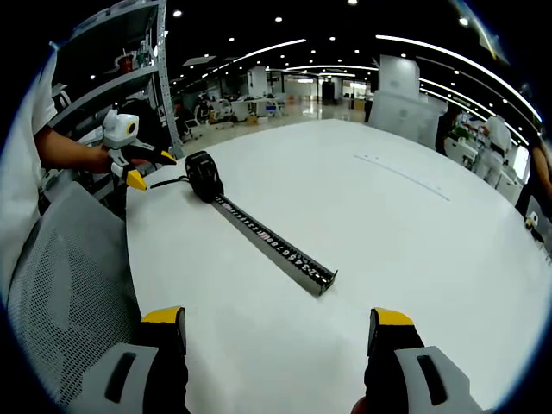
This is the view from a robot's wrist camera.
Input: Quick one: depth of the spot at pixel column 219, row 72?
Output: around 166.3in
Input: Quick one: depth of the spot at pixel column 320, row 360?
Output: around 4.6in
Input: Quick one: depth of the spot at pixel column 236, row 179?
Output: around 14.4in
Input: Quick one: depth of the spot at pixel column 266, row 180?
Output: around 13.5in
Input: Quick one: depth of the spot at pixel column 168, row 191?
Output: around 14.9in
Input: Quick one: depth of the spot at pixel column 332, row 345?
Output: around 5.0in
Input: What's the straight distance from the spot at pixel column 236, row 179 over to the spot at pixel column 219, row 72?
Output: around 245.8in
